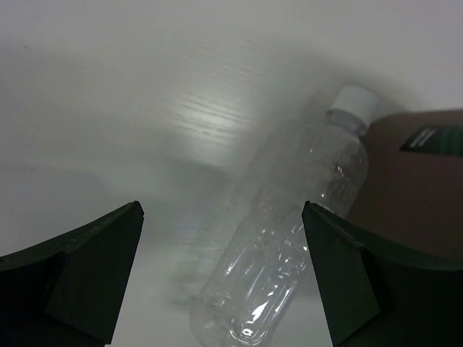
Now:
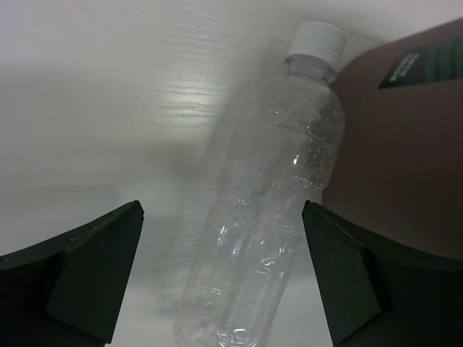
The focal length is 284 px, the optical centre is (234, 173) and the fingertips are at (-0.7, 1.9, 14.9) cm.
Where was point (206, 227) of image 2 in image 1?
[232, 236]
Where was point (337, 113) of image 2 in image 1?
[362, 162]
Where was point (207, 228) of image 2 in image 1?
[233, 237]
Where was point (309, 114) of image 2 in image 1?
[340, 158]
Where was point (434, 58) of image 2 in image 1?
[447, 137]
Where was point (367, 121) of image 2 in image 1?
[386, 174]
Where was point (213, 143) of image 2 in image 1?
[252, 166]
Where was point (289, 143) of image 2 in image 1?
[320, 177]
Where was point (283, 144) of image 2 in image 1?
[315, 178]
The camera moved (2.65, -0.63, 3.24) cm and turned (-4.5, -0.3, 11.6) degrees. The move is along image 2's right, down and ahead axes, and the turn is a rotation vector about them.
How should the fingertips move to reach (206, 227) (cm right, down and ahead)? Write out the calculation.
Match in image 1: (232, 236)
Lens distortion: small
With the camera's turn undone = (232, 236) rotated by (4.5, 0.3, -11.6) degrees = (244, 212)
Disparity in x = 244 - 206 = 38 px
Pixels from centre = 244 - 234 = 10 px
Depth = (focal length * move right - pixels from centre * move ahead) / disparity = (284 * 2.65 - 10 * 3.24) / 38 = (752.6 - 32.4) / 38 = 720.2 / 38 = 19.0 cm
Right of the camera = (x - centre x) * depth / focal length = (206 - 234) * 19.0 / 284 = -1.9 cm
Down from the camera = (y - centre y) * depth / focal length = (227 - 173) * 19.0 / 284 = 3.6 cm
From the fingertips = (right, down, depth) - fingertips = (-1.9, 3.6, 19.0) - (-0.7, 1.9, 14.9) = (-1.2, 1.7, 4.1) cm
Is that point where the fingertips would close? no
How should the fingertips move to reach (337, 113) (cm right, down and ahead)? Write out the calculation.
Match in image 1: (362, 162)
Lens distortion: small
With the camera's turn undone = (362, 162) rotated by (4.5, 0.3, -11.6) degrees = (358, 114)
Disparity in x = 358 - 337 = 21 px
Pixels from centre = 358 - 234 = 124 px
Depth = (focal length * move right - pixels from centre * move ahead) / disparity = (284 * 2.65 - 124 * 3.24) / 21 = (752.6 - 401.76) / 21 = 350.84 / 21 = 16.7 cm
Right of the camera = (x - centre x) * depth / focal length = (337 - 234) * 16.7 / 284 = 6.1 cm
Down from the camera = (y - centre y) * depth / focal length = (113 - 173) * 16.7 / 284 = -3.5 cm
From the fingertips = (right, down, depth) - fingertips = (6.1, -3.5, 16.7) - (-0.7, 1.9, 14.9) = (6.8, -5.4, 1.8) cm
Is that point where the fingertips would close? no
